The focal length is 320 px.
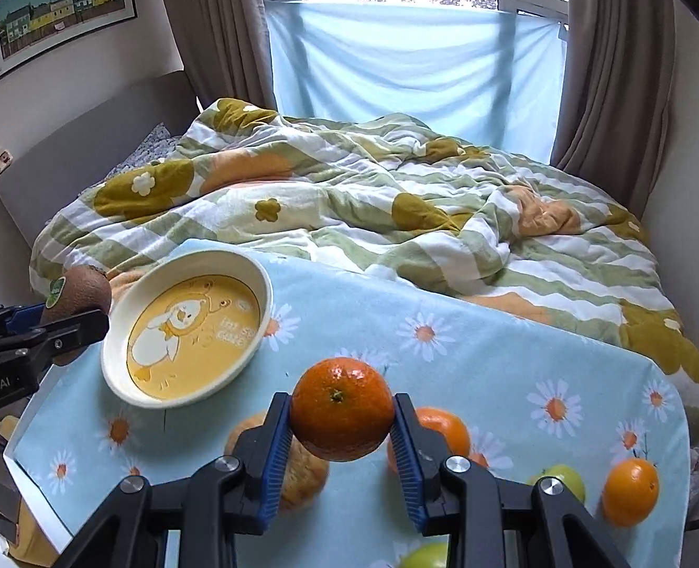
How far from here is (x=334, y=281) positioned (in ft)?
1.16

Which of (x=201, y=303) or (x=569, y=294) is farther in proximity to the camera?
(x=569, y=294)

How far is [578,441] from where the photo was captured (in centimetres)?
20.5

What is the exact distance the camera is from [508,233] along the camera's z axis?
66.7 cm

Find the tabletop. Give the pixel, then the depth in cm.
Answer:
(469, 341), 28.9 cm

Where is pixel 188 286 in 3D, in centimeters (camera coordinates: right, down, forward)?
(-19.1, -0.1, 35.1)

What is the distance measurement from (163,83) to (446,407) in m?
1.71

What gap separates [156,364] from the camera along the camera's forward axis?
277mm

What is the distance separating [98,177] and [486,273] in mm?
1402

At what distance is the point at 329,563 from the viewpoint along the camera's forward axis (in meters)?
0.16

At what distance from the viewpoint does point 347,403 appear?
95mm

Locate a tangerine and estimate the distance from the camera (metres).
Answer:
(342, 409), 0.094 metres

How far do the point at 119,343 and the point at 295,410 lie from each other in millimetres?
297

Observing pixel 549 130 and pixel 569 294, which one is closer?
pixel 569 294

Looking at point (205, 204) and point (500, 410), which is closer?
point (500, 410)

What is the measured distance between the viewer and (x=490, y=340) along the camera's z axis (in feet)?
0.94

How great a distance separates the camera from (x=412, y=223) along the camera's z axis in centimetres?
68.9

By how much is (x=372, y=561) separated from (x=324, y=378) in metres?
0.17

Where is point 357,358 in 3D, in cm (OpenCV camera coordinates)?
(0.7, 6.6, 28.3)
